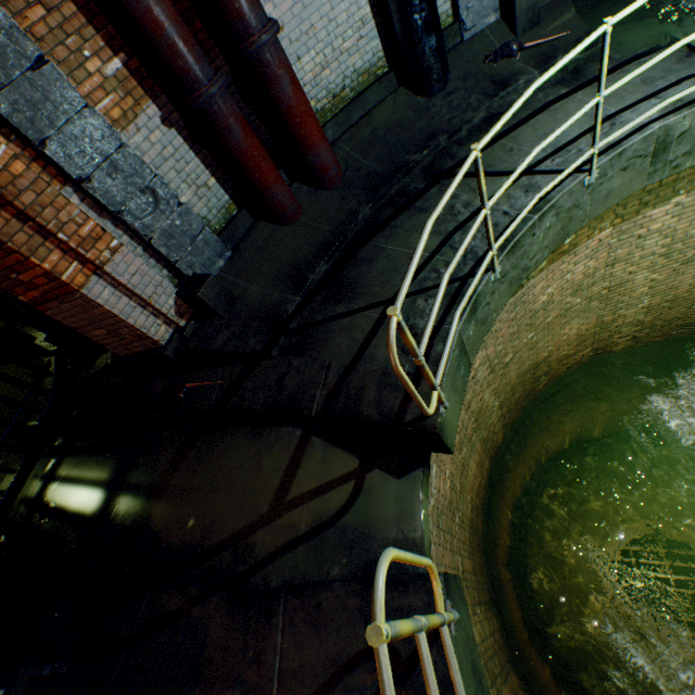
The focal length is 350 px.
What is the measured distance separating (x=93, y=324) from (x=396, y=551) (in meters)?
4.39

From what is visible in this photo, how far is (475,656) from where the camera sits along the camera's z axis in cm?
236

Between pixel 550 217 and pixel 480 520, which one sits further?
pixel 480 520

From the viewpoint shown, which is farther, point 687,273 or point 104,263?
point 687,273

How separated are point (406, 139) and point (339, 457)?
4.51m

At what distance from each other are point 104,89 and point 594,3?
6.84 metres

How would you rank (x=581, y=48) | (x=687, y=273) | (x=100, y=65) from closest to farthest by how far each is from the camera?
1. (x=581, y=48)
2. (x=100, y=65)
3. (x=687, y=273)

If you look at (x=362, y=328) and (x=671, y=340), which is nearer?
(x=362, y=328)

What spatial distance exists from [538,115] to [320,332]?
378 centimetres

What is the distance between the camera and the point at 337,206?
4.88 meters

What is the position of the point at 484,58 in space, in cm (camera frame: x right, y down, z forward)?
(201, -424, 509)

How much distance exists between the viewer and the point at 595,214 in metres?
3.92

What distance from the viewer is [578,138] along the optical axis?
3.77 metres

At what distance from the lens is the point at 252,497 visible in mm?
3385

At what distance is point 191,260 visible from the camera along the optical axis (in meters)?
4.39

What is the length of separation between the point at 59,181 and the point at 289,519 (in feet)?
12.9

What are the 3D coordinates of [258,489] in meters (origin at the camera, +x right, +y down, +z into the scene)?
(-0.87, 1.39, 3.41)

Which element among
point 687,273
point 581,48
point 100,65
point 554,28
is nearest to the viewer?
point 581,48

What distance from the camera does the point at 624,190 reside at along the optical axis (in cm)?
383

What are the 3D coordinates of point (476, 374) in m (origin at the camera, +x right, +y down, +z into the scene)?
(1.81, 0.37, 4.88)

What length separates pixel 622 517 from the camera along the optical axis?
10.5 metres

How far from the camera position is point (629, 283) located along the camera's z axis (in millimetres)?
5582

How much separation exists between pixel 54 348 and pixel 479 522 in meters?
8.07
